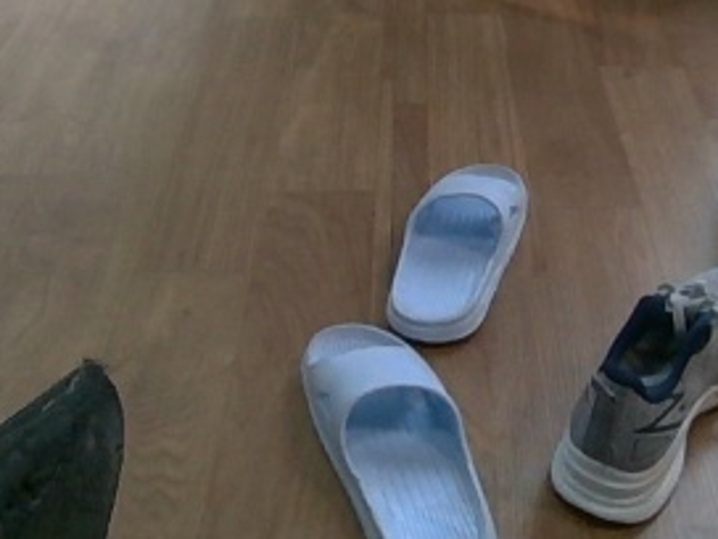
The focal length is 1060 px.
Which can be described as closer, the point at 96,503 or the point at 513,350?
the point at 96,503

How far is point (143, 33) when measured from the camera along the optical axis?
135.6 cm

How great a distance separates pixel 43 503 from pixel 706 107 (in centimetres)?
115.7

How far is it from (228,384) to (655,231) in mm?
415

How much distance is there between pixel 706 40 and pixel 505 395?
693 millimetres

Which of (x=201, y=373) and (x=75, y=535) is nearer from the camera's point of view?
(x=75, y=535)

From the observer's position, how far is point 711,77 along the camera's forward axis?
1.210 metres

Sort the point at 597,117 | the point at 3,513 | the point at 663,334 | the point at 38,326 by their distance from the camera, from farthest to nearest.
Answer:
the point at 597,117, the point at 38,326, the point at 663,334, the point at 3,513

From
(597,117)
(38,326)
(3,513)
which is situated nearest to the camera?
(3,513)

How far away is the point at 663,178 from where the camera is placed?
1.035 meters

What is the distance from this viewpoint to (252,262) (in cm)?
95.4

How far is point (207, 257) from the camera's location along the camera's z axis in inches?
37.98

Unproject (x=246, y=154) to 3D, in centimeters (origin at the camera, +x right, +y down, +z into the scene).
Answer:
(-11.5, -12.0, 110.2)

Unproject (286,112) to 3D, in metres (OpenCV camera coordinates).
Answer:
(-0.079, -0.175, 1.173)

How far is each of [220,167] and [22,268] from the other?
223mm

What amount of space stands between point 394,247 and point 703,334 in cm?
33.2

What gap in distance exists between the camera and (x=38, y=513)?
88mm

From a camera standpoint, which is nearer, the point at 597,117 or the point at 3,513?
the point at 3,513

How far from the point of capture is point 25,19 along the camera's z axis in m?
1.407

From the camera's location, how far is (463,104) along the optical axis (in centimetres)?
117.5

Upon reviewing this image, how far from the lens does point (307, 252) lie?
96.5cm

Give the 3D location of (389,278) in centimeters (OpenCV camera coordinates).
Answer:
(2.8, 0.7, 92.9)

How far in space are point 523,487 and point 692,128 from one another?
53.4cm
